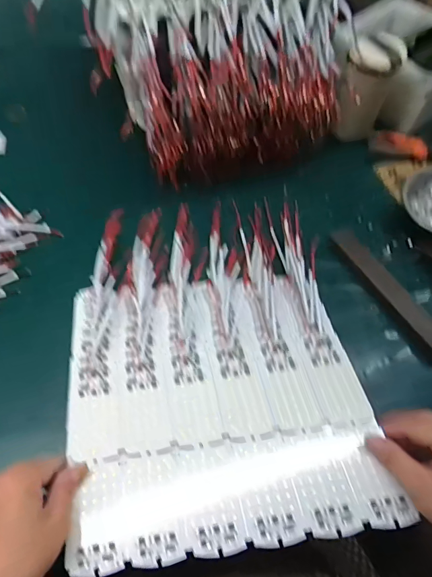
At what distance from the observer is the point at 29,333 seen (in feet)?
1.519

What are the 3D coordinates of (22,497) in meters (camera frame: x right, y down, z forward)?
(-0.145, 0.157, 0.263)

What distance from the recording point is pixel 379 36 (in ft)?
2.046

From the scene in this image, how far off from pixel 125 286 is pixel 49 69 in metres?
0.522

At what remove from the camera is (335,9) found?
0.562 meters

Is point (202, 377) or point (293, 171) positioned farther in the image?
point (293, 171)

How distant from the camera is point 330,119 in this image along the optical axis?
2.093 feet

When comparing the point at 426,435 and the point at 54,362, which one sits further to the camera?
the point at 54,362

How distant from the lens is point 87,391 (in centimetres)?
38.4

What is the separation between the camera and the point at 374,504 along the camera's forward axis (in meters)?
0.330

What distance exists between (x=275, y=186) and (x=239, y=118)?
110 millimetres

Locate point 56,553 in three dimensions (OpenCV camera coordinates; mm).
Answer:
(-120, 200, 262)

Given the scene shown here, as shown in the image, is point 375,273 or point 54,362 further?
point 375,273

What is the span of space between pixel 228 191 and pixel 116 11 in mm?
262

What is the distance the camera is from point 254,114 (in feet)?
1.966

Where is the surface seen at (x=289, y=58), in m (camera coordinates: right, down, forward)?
(0.092, -0.292, 0.560)

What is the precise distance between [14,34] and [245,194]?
0.583 metres

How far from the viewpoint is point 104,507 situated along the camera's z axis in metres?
0.309

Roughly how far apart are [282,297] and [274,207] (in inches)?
6.31

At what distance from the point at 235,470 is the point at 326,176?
482mm

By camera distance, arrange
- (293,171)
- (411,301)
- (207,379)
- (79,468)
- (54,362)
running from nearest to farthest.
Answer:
1. (79,468)
2. (207,379)
3. (54,362)
4. (411,301)
5. (293,171)

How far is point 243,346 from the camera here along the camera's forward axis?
43.7cm

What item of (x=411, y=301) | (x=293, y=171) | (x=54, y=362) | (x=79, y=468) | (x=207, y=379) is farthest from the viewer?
(x=293, y=171)
